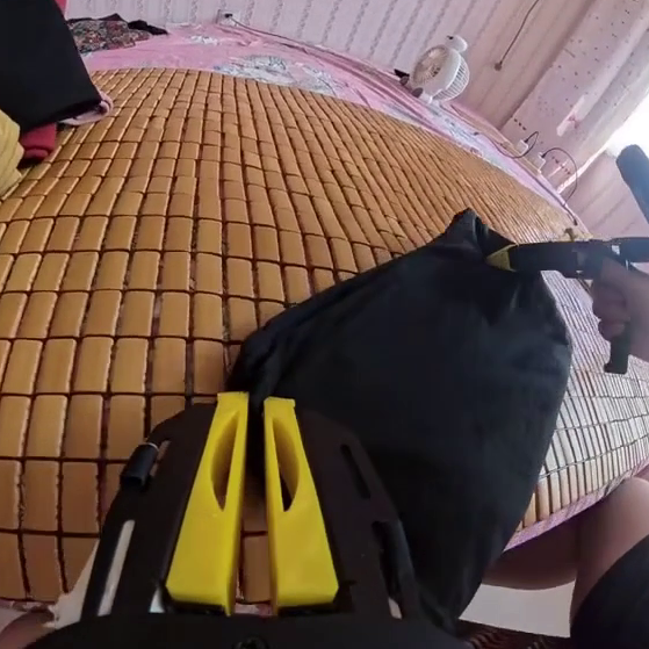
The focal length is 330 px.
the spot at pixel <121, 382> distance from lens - 0.15 metres
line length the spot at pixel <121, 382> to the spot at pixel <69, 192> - 0.20 metres
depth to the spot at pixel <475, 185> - 0.61 metres
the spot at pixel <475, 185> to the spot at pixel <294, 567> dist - 0.72 metres
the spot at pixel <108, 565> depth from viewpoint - 0.05 metres
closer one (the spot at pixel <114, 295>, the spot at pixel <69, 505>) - the spot at pixel <69, 505>
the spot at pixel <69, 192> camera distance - 0.22 metres
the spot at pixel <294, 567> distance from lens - 0.06 metres
